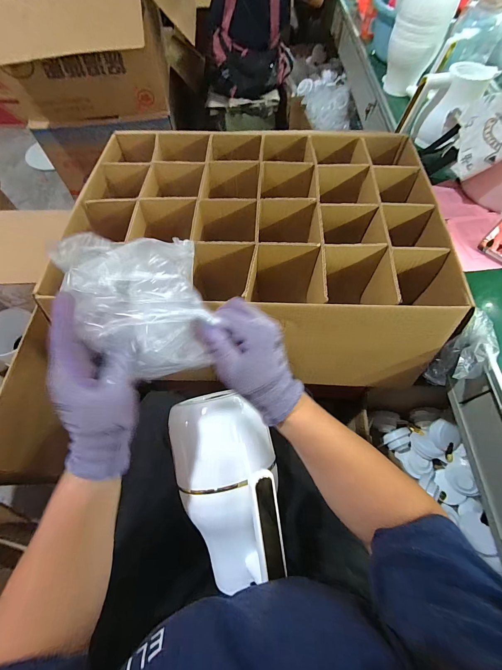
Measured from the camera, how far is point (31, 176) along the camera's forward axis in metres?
1.858

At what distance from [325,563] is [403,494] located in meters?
0.172

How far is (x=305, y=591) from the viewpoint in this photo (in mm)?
288

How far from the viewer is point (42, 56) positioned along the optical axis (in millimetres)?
1043

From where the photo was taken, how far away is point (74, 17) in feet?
3.265

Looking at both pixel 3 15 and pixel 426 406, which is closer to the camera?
pixel 426 406

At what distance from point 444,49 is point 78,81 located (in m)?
1.267

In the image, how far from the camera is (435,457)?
81.7 centimetres

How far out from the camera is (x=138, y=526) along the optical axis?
0.407 m

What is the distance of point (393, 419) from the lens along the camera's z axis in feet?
2.947

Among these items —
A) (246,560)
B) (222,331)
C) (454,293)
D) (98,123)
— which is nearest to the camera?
(222,331)

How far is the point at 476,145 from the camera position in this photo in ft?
1.886

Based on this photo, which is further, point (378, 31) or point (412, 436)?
point (378, 31)

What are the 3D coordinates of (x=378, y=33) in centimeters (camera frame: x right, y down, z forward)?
(44.4, -104.9, 101.8)

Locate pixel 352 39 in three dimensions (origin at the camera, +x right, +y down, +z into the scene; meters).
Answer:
(0.468, -1.370, 1.357)

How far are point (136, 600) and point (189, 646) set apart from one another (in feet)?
0.631

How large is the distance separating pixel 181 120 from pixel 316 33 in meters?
0.907

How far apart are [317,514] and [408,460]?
60.7 cm

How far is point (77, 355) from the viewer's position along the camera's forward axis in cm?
27.9

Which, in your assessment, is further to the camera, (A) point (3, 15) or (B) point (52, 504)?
(A) point (3, 15)

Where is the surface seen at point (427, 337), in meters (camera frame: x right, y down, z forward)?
(0.306, 0.004, 0.506)

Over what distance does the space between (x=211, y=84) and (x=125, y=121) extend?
1.615ft

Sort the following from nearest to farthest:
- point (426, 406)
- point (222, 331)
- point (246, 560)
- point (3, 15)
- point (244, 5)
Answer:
1. point (222, 331)
2. point (246, 560)
3. point (426, 406)
4. point (3, 15)
5. point (244, 5)
